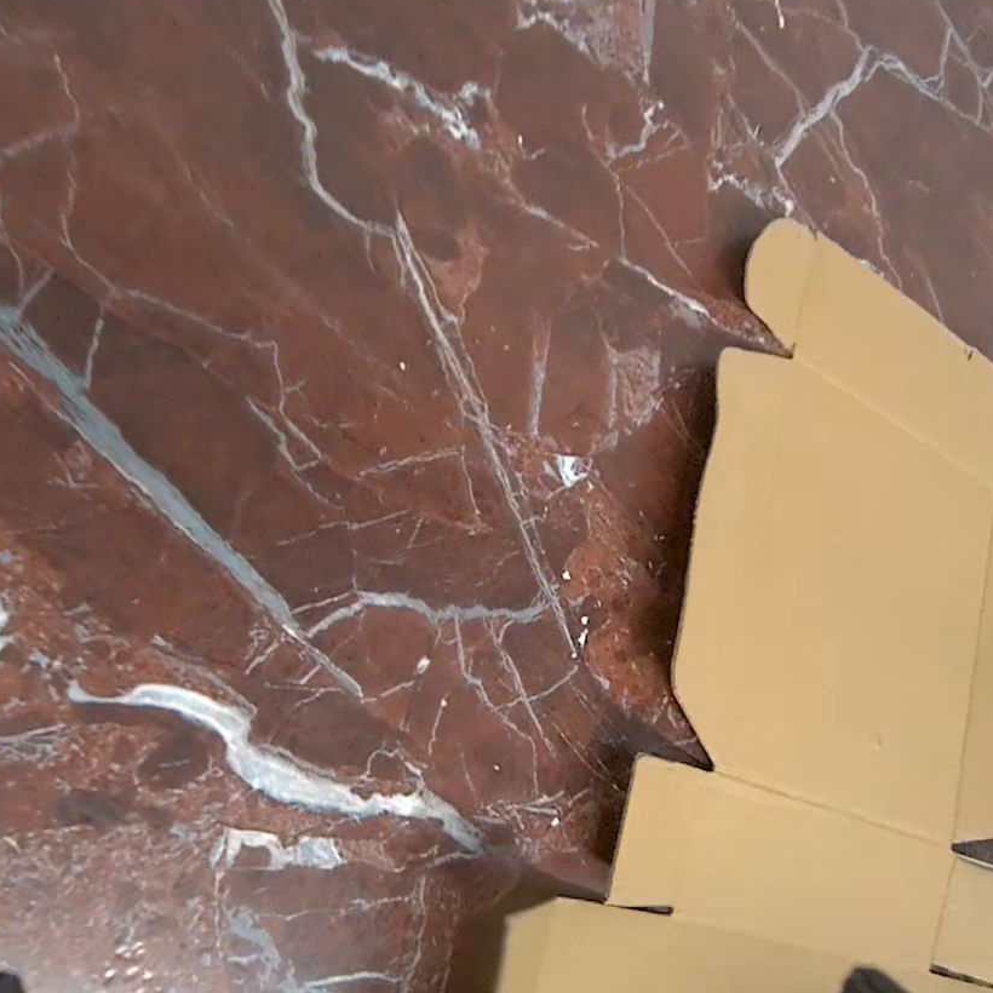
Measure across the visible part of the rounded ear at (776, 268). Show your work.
Actual size ≈ 4.0 cm
Endpoints: (766, 324), (786, 218)
Size in pixels = √((786 − 766)² + (324 − 218)²) = 108 px
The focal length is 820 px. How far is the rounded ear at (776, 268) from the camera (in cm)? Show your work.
Distance = focal length × actual size ÷ size in pixels = 820 × 4.0 ÷ 108 = 30.4 cm
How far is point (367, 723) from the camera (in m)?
0.236
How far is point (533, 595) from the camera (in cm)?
26.3
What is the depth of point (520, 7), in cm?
26.7
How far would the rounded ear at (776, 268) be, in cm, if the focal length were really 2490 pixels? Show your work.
Distance = focal length × actual size ÷ size in pixels = 2490 × 4.0 ÷ 108 = 92.2 cm
